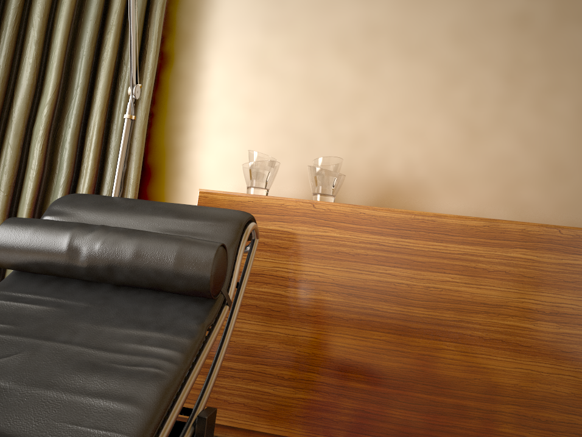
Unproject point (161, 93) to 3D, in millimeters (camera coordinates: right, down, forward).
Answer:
(-630, -606, 2564)

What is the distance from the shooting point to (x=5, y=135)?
6.80 feet

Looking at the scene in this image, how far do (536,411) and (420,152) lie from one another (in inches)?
42.6

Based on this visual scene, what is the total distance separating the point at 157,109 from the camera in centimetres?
256

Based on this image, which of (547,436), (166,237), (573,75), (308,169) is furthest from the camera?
(573,75)

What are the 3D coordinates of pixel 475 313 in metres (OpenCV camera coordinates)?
(0.62, 0.32, 1.85)

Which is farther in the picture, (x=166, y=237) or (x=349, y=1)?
(x=349, y=1)

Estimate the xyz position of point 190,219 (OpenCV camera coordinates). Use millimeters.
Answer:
(-265, 1, 1424)

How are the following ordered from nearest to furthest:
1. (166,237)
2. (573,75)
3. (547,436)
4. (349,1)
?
(166,237)
(547,436)
(573,75)
(349,1)

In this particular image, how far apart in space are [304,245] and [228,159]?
28.7 inches

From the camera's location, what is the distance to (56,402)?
1.00 meters

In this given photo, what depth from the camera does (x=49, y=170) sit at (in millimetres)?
2171

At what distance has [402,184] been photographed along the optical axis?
236cm

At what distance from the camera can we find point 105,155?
2.26 m

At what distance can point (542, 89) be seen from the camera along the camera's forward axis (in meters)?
2.30

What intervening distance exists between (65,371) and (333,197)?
1249 mm

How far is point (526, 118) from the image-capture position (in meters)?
2.30

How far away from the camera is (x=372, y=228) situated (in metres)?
1.92

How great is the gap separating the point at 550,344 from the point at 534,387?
0.48 ft

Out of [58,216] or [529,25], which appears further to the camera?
[529,25]

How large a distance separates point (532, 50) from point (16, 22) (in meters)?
2.16

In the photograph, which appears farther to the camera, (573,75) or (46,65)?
(573,75)

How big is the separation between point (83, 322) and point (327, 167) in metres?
1.14
